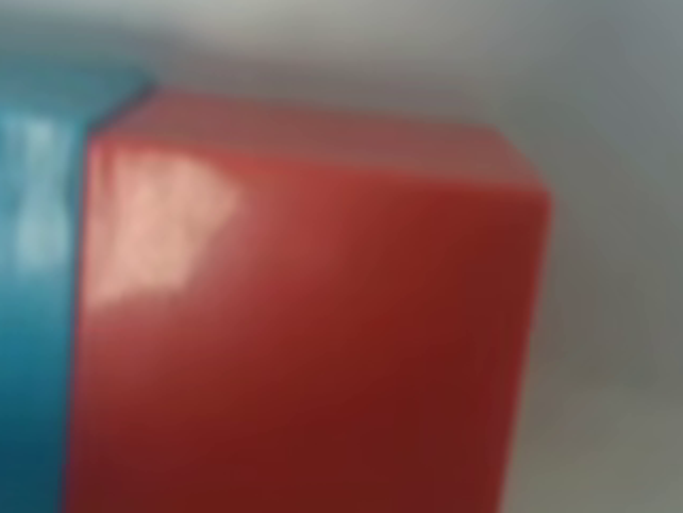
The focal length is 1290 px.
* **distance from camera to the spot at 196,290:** 0.117 meters.
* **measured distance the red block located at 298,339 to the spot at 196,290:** 0.010 meters.
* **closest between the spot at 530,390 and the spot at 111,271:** The spot at 111,271.
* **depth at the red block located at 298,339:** 0.118 meters.
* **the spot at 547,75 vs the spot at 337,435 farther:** The spot at 547,75.
